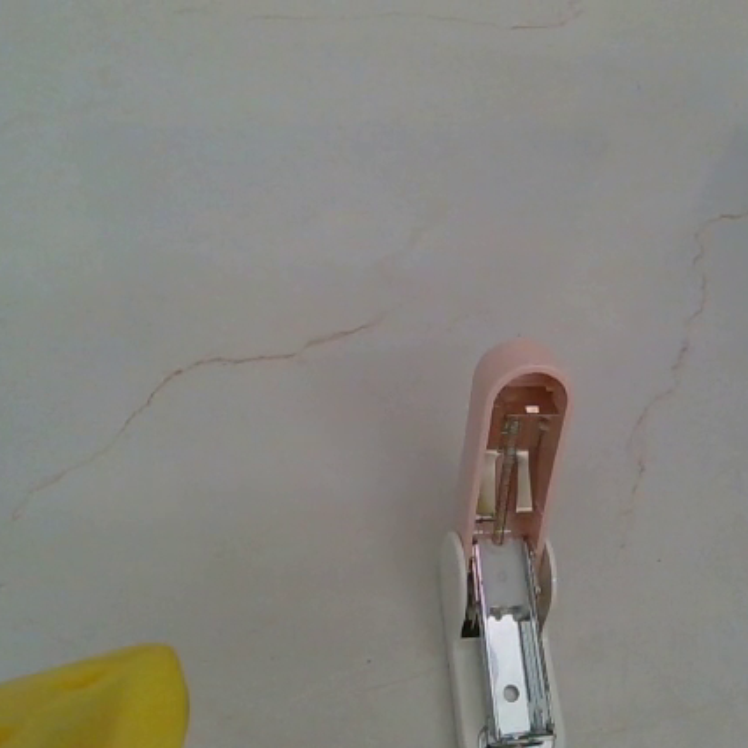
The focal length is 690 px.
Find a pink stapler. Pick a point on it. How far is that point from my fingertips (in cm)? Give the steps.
Where the fingertips would meet: pixel (474, 677), depth: about 9.4 cm
Pink stapler: pixel (499, 562), depth: about 18.5 cm
Ahead = object depth - fingertip depth = 18.5 - 9.4 = 9.1 cm
Right of the fingertips: about 0.8 cm
Down from the fingertips: about 0.3 cm
Distance = sqrt(ahead^2 + right^2 + down^2) = sqrt(9.1^2 + 0.8^2 + 0.3^2) = 9.1 cm
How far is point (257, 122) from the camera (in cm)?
30.3
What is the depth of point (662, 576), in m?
0.22
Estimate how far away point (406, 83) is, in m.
0.34
